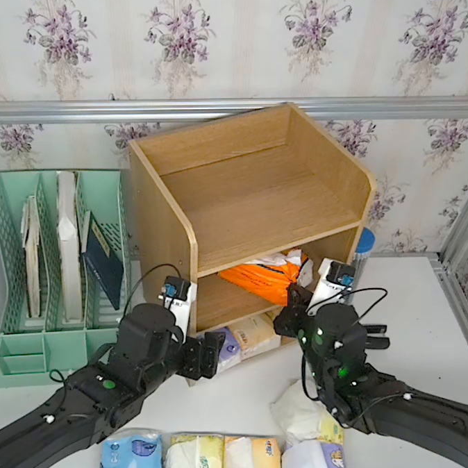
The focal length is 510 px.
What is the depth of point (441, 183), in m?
1.122
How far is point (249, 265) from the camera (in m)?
0.876
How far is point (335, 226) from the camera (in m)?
0.835
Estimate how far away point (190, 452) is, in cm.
86.3
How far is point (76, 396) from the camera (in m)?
0.580
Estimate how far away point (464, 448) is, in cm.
51.1
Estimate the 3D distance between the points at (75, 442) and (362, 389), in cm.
37.3
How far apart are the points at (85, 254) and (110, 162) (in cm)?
21.2
